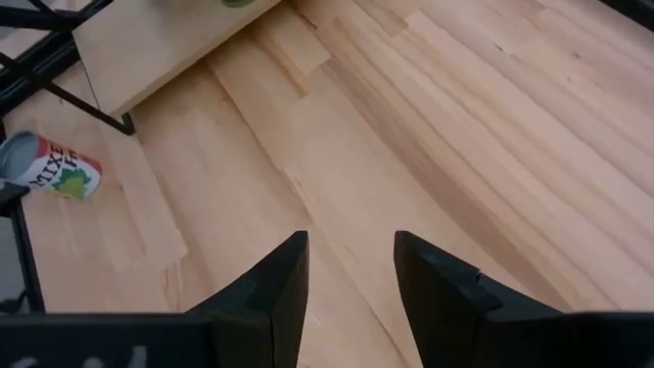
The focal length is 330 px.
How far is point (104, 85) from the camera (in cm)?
44.1
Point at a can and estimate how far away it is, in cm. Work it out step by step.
Location: (42, 165)
Edge pixels: (40, 188), (57, 144)
Apparent span = sqrt((57 - 40)^2 + (188 - 144)^2) = 47 px
Physical span: about 5.6 cm
Distance from the camera = focal length * physical span / apparent span = 330 * 5.6 / 47 = 39.3 cm
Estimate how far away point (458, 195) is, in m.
0.33
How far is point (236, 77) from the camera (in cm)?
44.9
